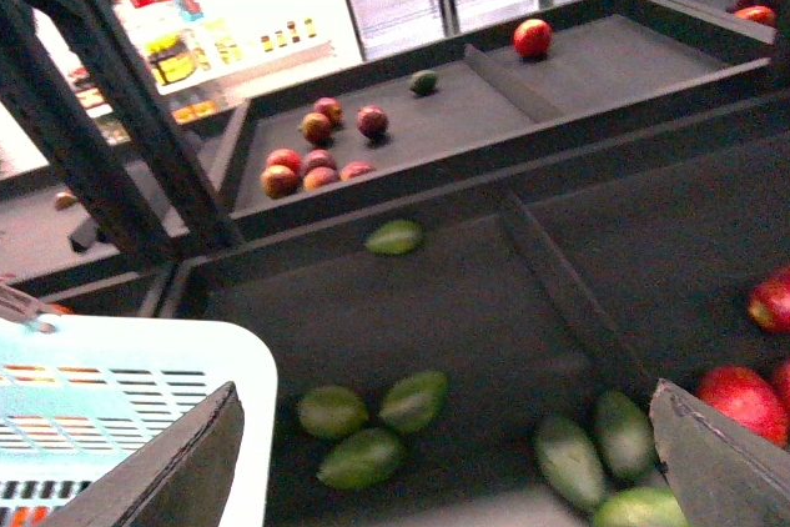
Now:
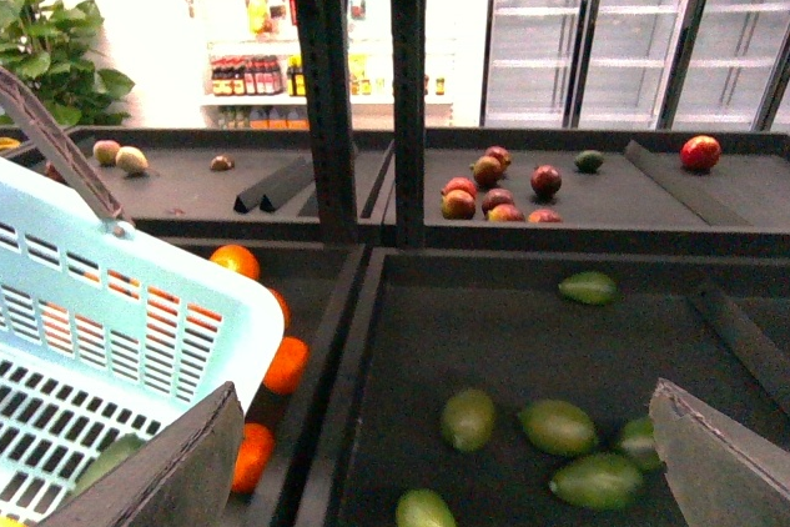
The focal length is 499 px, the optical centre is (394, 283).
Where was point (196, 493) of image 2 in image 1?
on the gripper
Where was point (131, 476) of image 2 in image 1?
on the gripper
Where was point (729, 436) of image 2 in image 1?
on the gripper
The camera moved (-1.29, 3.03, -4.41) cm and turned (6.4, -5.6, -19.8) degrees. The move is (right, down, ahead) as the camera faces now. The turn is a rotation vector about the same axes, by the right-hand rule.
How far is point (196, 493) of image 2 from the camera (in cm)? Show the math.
Same point in image 1: it moves with the camera, so can't triangulate
Estimated depth ≈ 8.1 cm
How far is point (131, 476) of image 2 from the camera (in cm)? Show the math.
Same point in image 1: it moves with the camera, so can't triangulate
Estimated depth ≈ 7.1 cm
